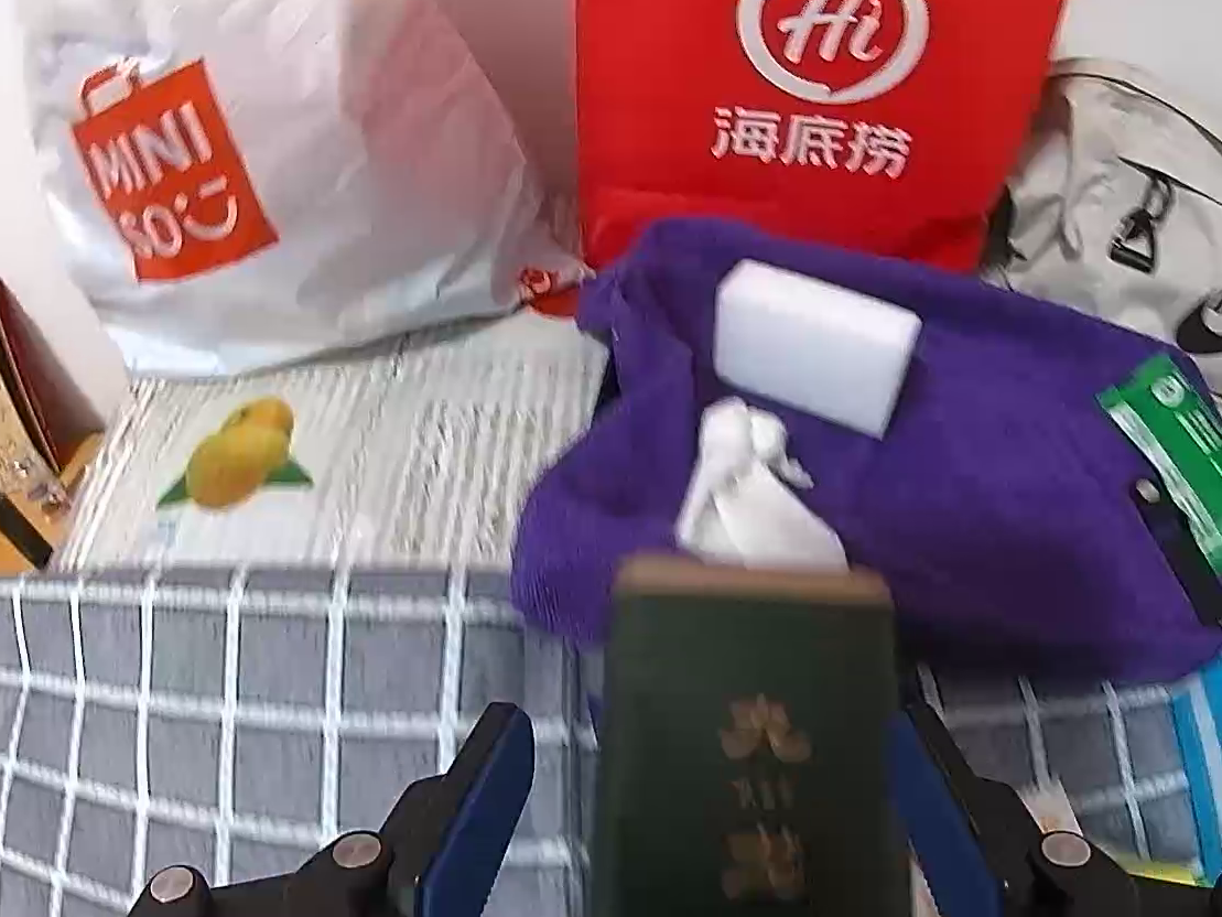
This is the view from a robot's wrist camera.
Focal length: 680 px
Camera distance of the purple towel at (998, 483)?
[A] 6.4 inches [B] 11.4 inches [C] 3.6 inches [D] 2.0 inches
[B]
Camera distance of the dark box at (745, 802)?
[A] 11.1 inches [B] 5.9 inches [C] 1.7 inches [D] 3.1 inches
[B]
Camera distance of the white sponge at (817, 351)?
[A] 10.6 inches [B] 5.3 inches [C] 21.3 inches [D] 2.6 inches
[A]
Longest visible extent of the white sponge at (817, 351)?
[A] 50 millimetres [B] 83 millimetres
[B]
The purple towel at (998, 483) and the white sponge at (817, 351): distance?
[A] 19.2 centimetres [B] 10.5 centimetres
[B]
